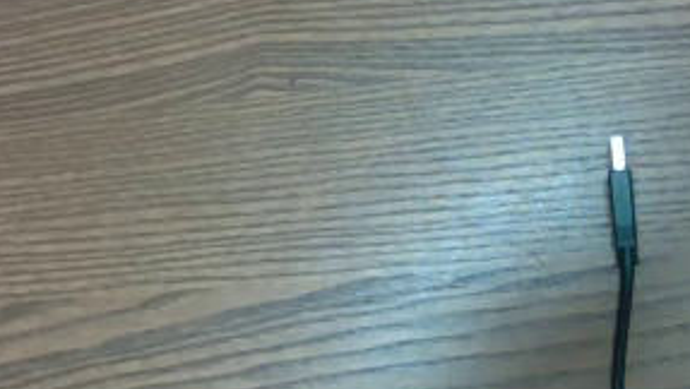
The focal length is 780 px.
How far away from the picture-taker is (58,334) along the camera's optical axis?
0.35 m

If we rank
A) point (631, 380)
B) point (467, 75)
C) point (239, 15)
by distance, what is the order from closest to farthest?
point (631, 380) < point (467, 75) < point (239, 15)

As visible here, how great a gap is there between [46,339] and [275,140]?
0.14 metres

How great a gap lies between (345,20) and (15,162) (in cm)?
16.2

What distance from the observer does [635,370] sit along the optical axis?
28.5 cm

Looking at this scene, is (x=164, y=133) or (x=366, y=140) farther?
(x=164, y=133)

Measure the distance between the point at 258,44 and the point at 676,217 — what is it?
184mm

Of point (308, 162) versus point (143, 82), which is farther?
point (143, 82)

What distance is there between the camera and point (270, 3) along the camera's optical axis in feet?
1.11

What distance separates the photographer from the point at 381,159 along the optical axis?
32.0 centimetres

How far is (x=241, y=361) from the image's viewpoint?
328 millimetres

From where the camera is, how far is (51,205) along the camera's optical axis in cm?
35.8

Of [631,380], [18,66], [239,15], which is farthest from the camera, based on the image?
[18,66]

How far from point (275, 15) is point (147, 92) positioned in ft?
0.21

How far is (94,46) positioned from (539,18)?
0.633 ft

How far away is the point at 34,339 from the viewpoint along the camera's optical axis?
0.35 m

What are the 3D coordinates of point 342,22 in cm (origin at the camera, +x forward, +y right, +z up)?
(32.9, 0.0, 7.0)

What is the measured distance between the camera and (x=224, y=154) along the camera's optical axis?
338 millimetres

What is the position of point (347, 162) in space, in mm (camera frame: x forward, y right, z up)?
(323, 2, 13)

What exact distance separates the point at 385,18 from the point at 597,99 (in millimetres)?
91

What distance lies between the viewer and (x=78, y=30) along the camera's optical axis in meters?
0.36

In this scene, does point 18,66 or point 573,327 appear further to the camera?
point 18,66

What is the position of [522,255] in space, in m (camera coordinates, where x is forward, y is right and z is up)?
(0.301, 0.070, -0.024)
